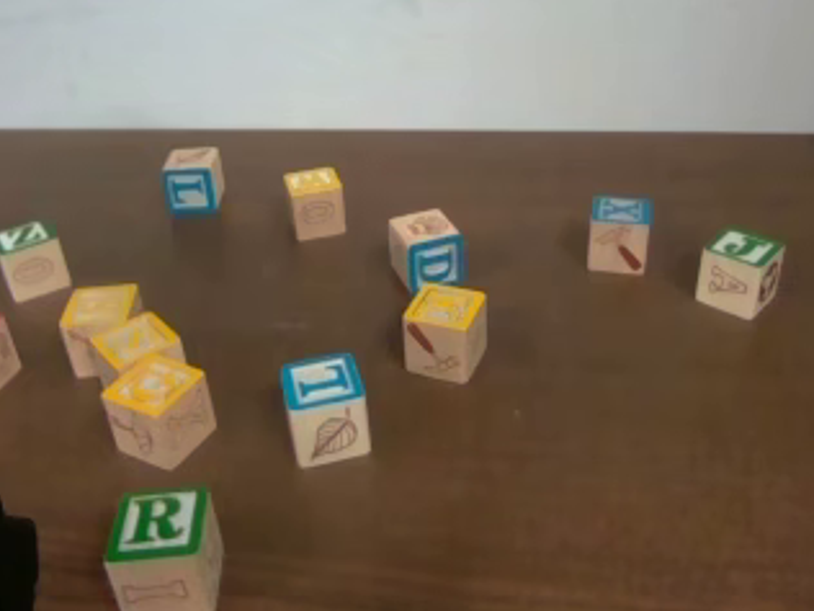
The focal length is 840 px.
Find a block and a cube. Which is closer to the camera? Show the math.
Block: pixel (160, 560), depth ~ 26.7 cm
Cube: pixel (320, 380), depth ~ 33.7 cm
Comparison: 26.7 < 33.7
Closer to the camera: block
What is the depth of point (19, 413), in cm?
37.2
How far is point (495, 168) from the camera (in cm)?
57.7
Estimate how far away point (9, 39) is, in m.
0.641
